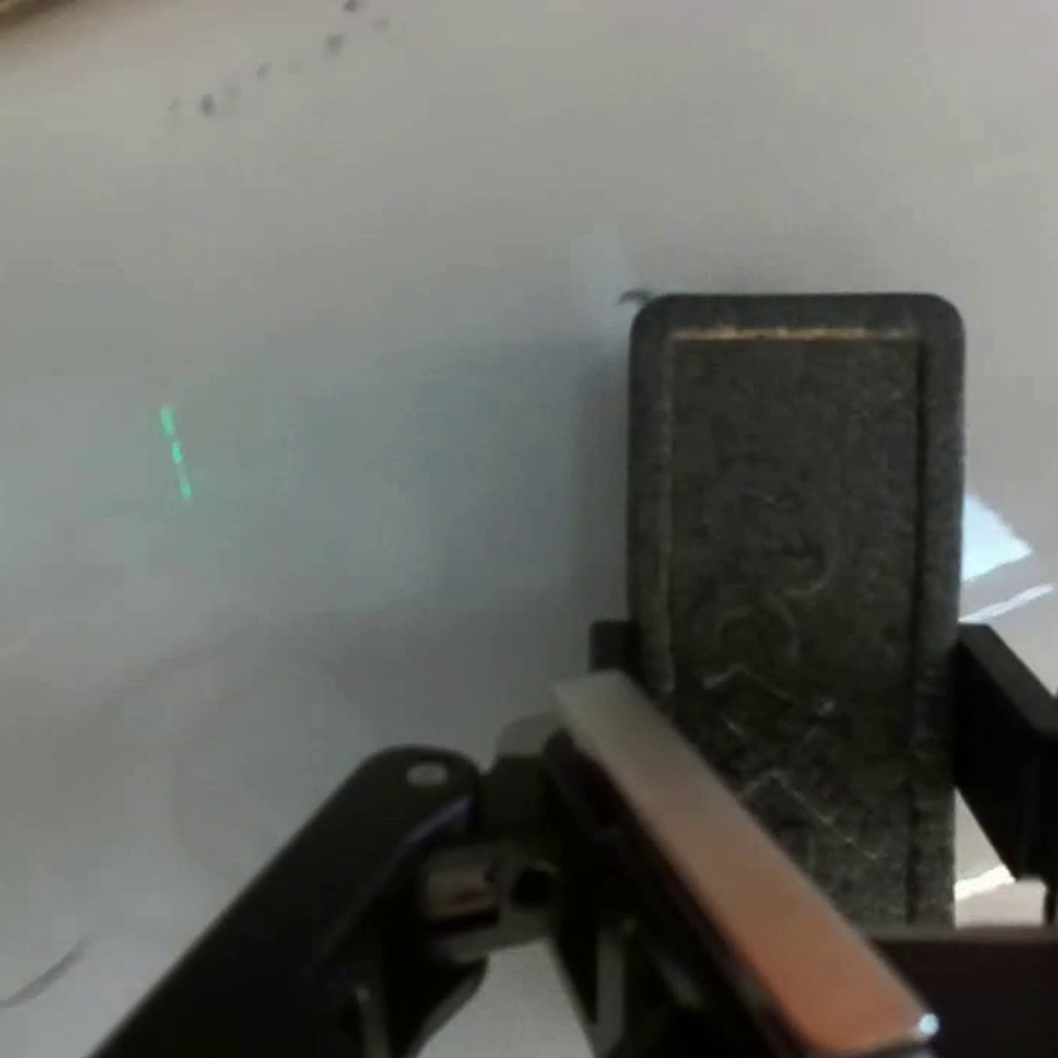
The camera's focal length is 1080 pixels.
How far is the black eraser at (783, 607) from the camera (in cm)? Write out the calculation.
Actual span ≈ 4.8 cm
Opposite edges: (627, 605), (956, 611)
Span in the image = √((956 - 627)² + (611 - 605)²) = 329 px
Distance = focal length · actual span / span in the image = 1080 · 4.8 / 329 = 15.8 cm
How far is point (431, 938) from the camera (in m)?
0.11
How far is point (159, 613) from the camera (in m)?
0.21
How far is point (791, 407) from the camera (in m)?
0.16
